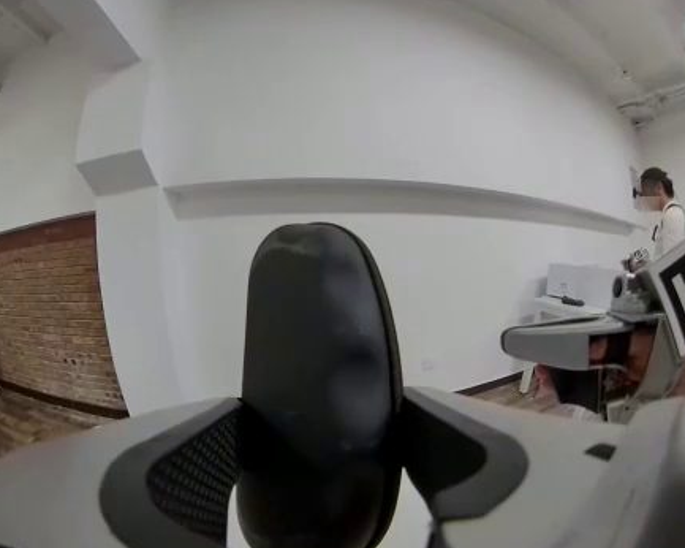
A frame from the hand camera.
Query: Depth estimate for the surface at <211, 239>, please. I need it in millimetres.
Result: 1052
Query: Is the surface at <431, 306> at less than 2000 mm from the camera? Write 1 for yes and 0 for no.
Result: 1
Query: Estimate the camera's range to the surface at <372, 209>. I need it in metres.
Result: 1.228
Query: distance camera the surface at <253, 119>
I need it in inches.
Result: 35.5
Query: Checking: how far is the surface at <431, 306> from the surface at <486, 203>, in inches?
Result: 28.9
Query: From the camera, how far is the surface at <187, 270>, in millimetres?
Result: 1036
